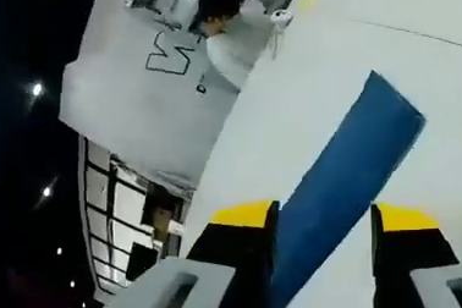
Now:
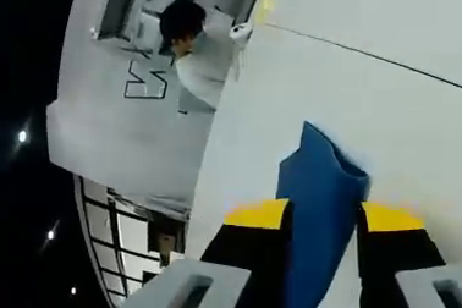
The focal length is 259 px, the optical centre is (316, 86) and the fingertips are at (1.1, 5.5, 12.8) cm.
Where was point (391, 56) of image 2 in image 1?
[436, 34]
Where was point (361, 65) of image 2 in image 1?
[404, 44]
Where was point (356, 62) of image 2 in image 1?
[399, 42]
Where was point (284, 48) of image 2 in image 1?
[324, 34]
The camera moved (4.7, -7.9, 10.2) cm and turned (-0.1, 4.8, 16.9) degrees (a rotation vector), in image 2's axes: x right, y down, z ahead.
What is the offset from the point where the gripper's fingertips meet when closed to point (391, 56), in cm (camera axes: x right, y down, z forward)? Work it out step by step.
In image 1: (436, 34)
Lens distortion: too large to triangulate
Estimated depth ≈ 15.0 cm
Right of the camera ≈ 4.5 cm
Down from the camera ≈ -1.8 cm
Offset = (right, down, depth) − fingertips = (4.5, -1.8, 15.0) − (1.1, 5.5, 12.8) = (3.4, -7.3, 2.2) cm
Would the fingertips close on that exact spot? no
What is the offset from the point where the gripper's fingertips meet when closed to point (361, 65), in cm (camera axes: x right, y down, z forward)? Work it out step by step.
In image 1: (404, 44)
Lens distortion: too large to triangulate
Estimated depth ≈ 17.7 cm
Right of the camera = (x − centre x) × depth ÷ focal length = (361 − 316) × 17.7 ÷ 259 = 3.1 cm
Down from the camera = (y − centre y) × depth ÷ focal length = (65 − 86) × 17.7 ÷ 259 = -1.4 cm
Offset = (right, down, depth) − fingertips = (3.1, -1.4, 17.7) − (1.1, 5.5, 12.8) = (2.0, -6.9, 4.9) cm
Would the fingertips close on that exact spot? no
